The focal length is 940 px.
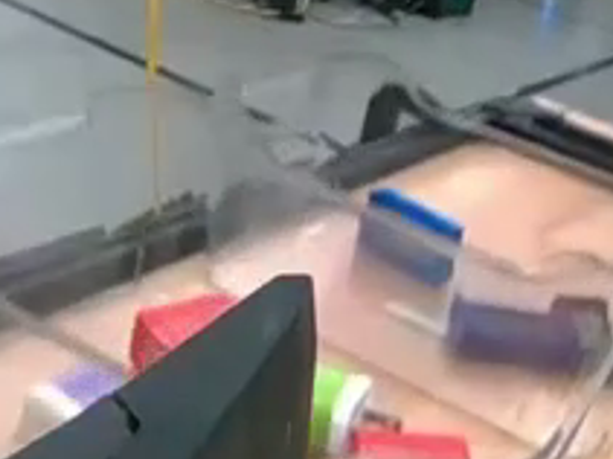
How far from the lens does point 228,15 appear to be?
167.13 inches

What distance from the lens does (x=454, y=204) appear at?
26.36 inches

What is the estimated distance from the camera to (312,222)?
1.509 ft

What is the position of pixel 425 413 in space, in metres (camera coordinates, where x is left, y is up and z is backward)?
(-0.056, -0.085, -0.443)

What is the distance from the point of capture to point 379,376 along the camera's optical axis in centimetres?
46.4

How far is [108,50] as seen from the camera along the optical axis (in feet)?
11.55

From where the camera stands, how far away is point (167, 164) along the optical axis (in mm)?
509

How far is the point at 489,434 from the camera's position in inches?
17.25

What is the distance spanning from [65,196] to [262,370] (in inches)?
15.38

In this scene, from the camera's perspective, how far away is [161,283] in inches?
19.79

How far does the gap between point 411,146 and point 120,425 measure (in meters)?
0.66

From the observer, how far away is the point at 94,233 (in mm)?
479

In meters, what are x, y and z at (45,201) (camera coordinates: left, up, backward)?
(0.118, 0.014, -0.447)

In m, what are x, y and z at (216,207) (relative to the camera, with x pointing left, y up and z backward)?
(0.045, 0.012, -0.497)
